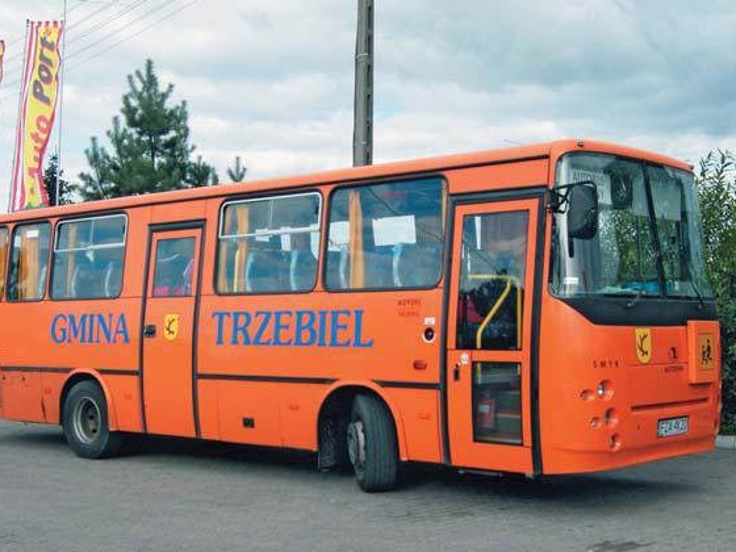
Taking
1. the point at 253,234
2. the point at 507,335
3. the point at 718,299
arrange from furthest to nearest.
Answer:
the point at 718,299, the point at 253,234, the point at 507,335

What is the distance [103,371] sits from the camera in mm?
13097

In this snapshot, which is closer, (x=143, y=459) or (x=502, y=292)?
(x=502, y=292)

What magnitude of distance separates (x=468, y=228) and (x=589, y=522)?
8.65 feet

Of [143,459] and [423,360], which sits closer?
[423,360]

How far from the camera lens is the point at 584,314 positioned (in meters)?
8.75

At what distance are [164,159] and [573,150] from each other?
29.1 metres

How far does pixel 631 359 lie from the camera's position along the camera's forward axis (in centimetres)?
899

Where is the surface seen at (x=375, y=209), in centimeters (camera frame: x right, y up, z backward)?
(7, 62, -1041)

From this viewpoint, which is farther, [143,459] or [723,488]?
[143,459]

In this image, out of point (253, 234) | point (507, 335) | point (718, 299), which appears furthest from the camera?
point (718, 299)

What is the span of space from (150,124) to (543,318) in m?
29.8

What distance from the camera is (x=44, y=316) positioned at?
1394 cm

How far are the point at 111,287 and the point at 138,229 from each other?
79 centimetres

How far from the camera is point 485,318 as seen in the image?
9.29 m

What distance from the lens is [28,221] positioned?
575 inches

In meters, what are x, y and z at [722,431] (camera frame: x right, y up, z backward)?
(4.52, -1.99, -14.25)

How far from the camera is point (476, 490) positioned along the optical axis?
10489mm

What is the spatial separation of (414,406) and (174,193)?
14.5 ft

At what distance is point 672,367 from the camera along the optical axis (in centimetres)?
941

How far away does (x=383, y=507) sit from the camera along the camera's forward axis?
956cm

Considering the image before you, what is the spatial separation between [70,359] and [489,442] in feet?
20.9

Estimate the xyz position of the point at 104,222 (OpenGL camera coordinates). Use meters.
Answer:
(-3.20, 0.65, -13.46)
